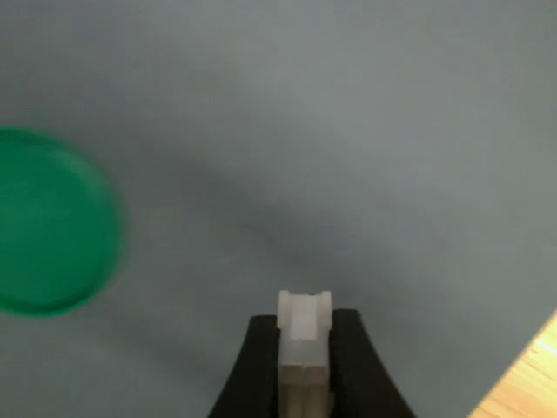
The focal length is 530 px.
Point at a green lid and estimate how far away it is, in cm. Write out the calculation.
Pixel: (61, 225)
Opposite edges: (61, 144), (61, 312)
Span in the image = 312 − 144 = 168 px
True span ≈ 7.8 cm
Depth = focal length × true span ÷ span in the image = 530 × 7.8 ÷ 168 = 24.6 cm
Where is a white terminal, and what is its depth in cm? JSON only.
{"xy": [305, 320], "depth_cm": 11.1}
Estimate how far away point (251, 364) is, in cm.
9.3
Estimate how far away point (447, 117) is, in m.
0.218
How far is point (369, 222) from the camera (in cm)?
23.1
